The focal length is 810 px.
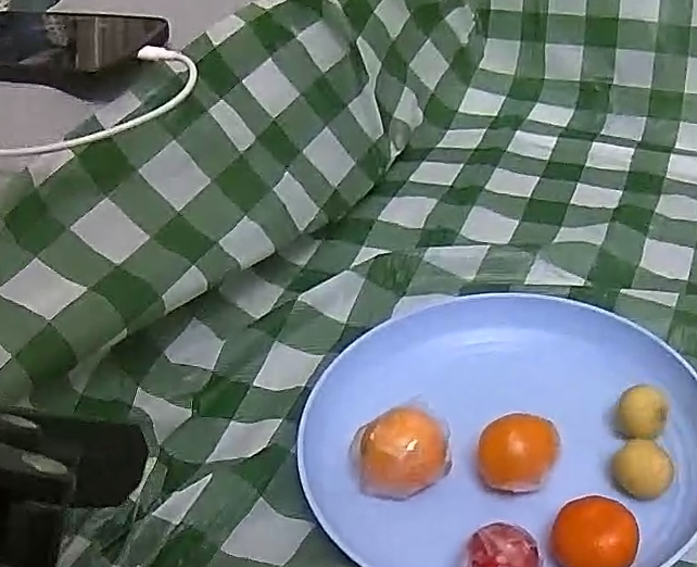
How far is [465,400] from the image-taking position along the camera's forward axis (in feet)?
1.335

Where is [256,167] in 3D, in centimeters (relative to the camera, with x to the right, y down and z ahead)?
(-5.7, -7.0, 49.0)

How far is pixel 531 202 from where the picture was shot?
1.840 ft

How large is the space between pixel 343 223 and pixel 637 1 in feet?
1.059

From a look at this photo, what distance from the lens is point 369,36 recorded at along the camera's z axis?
603mm

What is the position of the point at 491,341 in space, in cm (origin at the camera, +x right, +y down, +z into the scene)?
(7.7, 3.1, 43.6)

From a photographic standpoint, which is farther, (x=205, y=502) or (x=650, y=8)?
(x=650, y=8)

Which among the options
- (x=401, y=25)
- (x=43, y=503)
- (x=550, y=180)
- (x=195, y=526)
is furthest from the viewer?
(x=401, y=25)

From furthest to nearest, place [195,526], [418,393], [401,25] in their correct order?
[401,25] > [418,393] > [195,526]

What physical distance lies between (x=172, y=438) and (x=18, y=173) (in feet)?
0.515

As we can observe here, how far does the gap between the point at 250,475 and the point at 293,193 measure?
0.198 meters

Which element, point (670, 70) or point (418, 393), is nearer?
point (418, 393)

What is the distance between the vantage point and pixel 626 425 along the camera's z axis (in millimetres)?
372

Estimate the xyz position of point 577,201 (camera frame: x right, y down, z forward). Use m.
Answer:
(0.159, -0.060, 0.557)

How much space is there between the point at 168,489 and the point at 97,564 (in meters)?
0.054

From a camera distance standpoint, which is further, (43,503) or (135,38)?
(135,38)

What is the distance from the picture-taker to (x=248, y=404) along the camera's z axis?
0.432 m

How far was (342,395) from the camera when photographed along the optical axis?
405 millimetres

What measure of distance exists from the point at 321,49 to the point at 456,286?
203mm

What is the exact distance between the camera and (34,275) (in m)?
0.373

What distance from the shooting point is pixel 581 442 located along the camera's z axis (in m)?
0.376

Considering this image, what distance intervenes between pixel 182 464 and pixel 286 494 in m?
0.062

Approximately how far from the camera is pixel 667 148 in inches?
23.84
